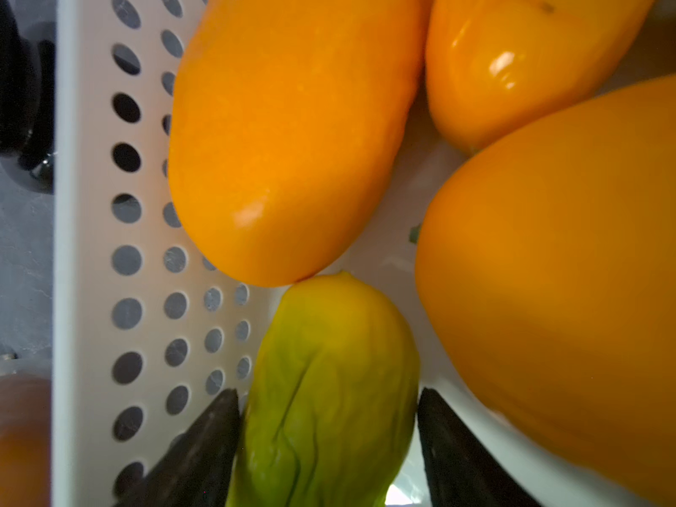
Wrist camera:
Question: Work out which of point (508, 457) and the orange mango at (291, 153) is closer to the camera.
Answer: The orange mango at (291, 153) is nearer.

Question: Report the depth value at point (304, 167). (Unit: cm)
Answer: Estimated at 7.2 cm.

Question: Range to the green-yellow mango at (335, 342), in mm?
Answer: The green-yellow mango at (335, 342) sits about 73 mm away.

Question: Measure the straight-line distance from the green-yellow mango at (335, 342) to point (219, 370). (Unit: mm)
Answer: It's about 67 mm.

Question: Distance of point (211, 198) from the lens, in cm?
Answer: Estimated at 7.6 cm.

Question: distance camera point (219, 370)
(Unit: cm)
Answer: Depth: 11.4 cm.

